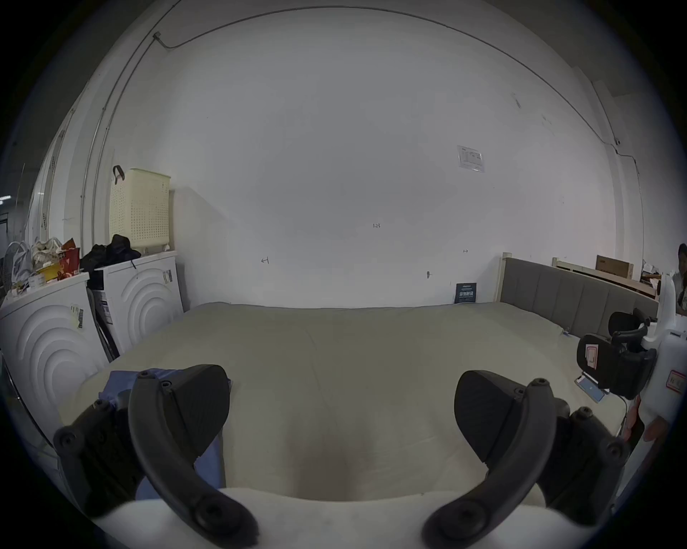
the spot at x=302, y=268 depth estimate	115.6 centimeters
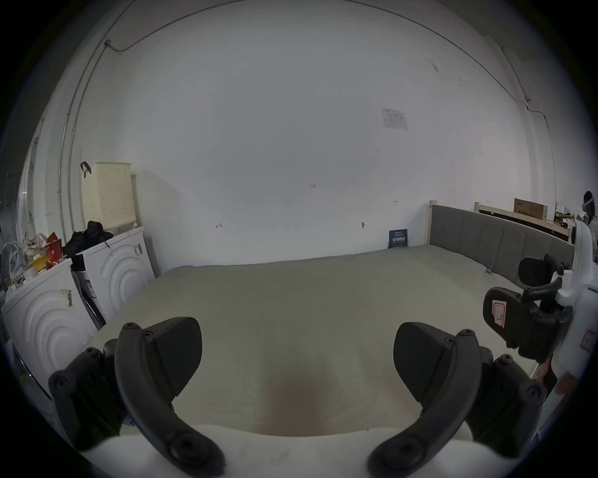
the spot at x=449, y=204 depth estimate	120.7 centimeters
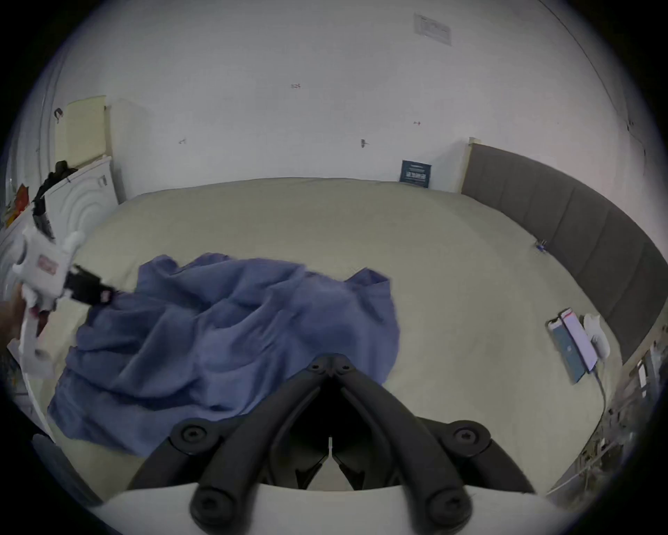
the spot at x=204, y=234 depth estimate	39.6 centimeters
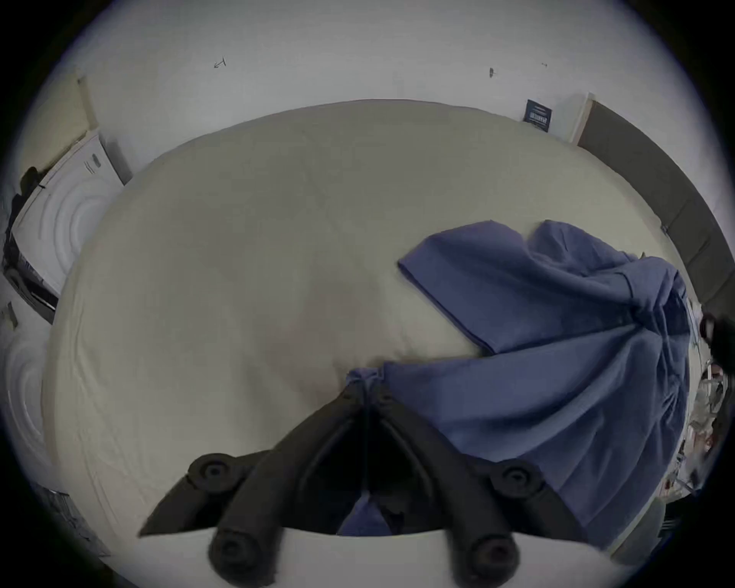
the spot at x=453, y=117 depth estimate	40.2 centimeters
